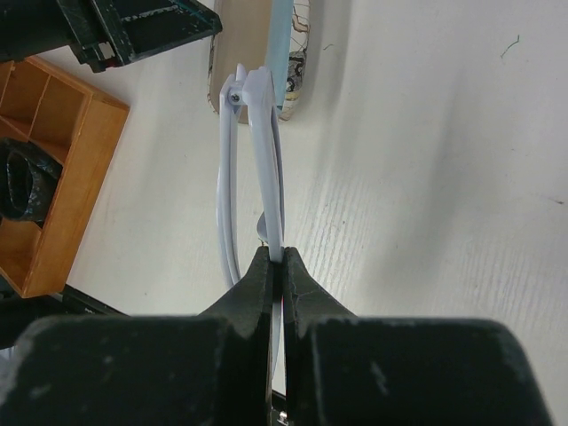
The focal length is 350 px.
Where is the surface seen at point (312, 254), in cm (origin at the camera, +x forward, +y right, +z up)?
(29.6, 2.5, -3.4)

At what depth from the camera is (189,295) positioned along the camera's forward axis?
13.96 inches

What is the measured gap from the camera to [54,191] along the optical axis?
1.257ft

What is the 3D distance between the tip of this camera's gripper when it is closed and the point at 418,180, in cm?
15.7

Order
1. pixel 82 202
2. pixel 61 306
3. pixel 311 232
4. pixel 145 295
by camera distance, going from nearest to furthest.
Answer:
1. pixel 311 232
2. pixel 145 295
3. pixel 82 202
4. pixel 61 306

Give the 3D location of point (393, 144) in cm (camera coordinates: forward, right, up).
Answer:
(27.0, 8.6, 5.5)

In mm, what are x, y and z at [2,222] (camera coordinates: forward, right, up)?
(455, -374, -11)

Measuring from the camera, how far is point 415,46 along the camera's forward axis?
0.265 m

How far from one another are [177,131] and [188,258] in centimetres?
13.6

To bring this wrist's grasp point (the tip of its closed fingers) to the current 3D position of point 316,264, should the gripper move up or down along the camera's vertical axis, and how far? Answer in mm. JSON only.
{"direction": "down", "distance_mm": 26}

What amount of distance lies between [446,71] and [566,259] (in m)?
0.152

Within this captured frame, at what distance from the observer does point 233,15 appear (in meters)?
0.294

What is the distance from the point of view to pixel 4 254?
454 mm

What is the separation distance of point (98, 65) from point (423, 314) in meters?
0.293

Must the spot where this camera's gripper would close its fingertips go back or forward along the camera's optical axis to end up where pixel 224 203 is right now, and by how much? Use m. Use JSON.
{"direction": "back", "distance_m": 0.020}

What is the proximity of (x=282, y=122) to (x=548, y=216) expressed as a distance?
0.213m

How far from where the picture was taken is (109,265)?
1.347 feet

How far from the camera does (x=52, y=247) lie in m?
0.406

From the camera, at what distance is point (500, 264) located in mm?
235

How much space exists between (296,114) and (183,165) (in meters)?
0.136

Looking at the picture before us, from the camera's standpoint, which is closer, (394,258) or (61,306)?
(394,258)

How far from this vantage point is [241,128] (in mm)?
334

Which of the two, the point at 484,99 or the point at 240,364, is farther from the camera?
the point at 484,99

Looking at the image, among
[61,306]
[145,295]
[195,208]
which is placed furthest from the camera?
[61,306]

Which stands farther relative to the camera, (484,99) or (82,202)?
(82,202)

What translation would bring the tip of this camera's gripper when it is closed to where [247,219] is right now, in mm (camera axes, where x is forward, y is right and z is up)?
(177, -33, 12)

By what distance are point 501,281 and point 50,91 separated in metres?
0.500
